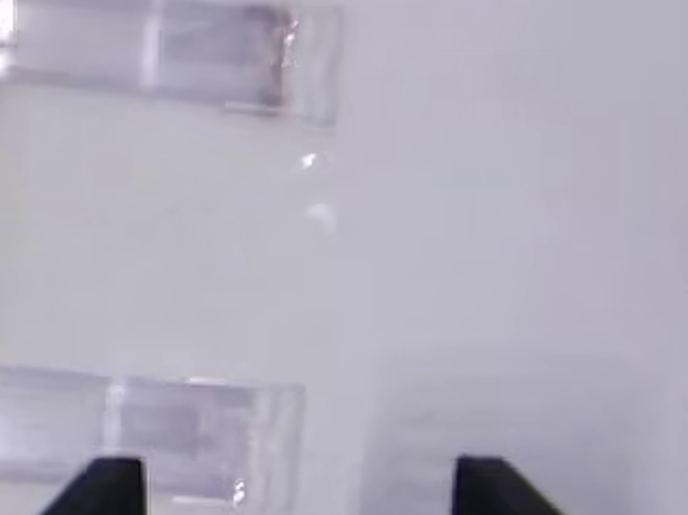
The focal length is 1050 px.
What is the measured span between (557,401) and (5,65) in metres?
0.208

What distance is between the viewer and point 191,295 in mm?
333

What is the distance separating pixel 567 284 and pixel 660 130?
0.062 metres

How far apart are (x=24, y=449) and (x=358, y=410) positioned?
10.4 cm

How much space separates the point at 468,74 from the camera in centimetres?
35.9

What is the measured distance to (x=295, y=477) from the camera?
32.4 centimetres

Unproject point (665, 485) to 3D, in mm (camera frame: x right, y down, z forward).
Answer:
(101, 72, 336)

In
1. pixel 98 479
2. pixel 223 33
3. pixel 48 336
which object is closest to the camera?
pixel 98 479

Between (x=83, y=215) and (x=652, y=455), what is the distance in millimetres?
196

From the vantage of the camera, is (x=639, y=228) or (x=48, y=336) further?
(x=639, y=228)

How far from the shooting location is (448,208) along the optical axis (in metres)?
0.348

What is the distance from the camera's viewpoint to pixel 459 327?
0.340 metres

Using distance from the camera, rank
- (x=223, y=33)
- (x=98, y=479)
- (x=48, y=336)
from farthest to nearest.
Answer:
1. (x=223, y=33)
2. (x=48, y=336)
3. (x=98, y=479)

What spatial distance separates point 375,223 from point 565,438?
0.300ft

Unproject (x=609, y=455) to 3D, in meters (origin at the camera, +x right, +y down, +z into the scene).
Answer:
(0.084, 0.063, 0.336)

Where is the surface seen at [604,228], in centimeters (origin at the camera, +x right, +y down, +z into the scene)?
(8.5, -0.9, 35.2)

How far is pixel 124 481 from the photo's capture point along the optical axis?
4.27 inches

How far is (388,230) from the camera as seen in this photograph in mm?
345

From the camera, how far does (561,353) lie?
34.2 cm

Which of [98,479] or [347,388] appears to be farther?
[347,388]

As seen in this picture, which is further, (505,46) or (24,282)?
(505,46)

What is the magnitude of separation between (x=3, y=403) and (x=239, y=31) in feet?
0.468

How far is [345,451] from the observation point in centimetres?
32.7
